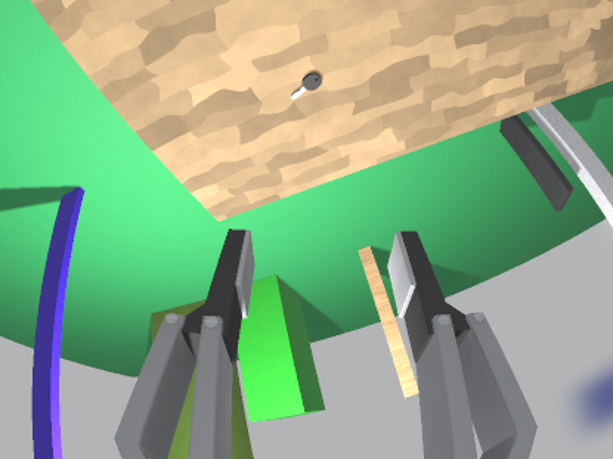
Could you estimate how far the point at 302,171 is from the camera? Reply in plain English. The distance between the lens and the point at 302,171 is 1.6 feet.
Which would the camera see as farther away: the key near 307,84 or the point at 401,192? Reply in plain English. Between the key near 307,84 and the point at 401,192, the more distant from the lens is the point at 401,192.
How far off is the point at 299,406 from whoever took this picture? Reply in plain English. The distance from the camera to the point at 299,406 is 6.7 feet.
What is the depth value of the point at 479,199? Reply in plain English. The z-distance from the camera to the point at 479,199 is 7.6 feet.
